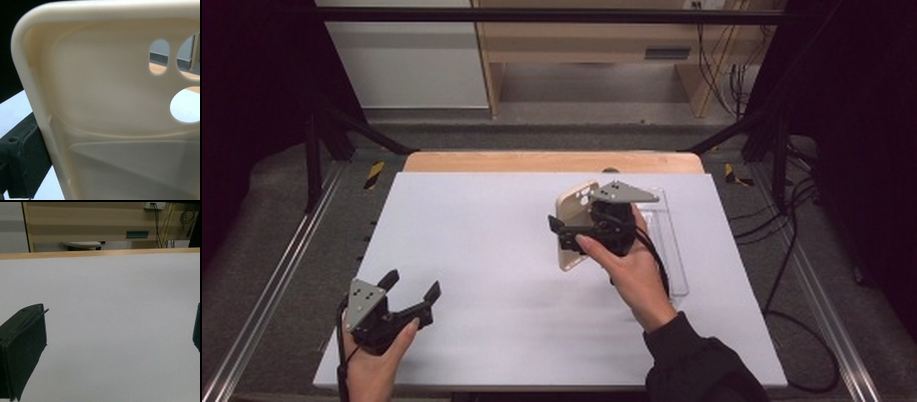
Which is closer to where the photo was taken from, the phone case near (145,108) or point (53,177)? The phone case near (145,108).
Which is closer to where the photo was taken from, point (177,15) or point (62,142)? Point (177,15).
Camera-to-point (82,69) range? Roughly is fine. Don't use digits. Three inches.
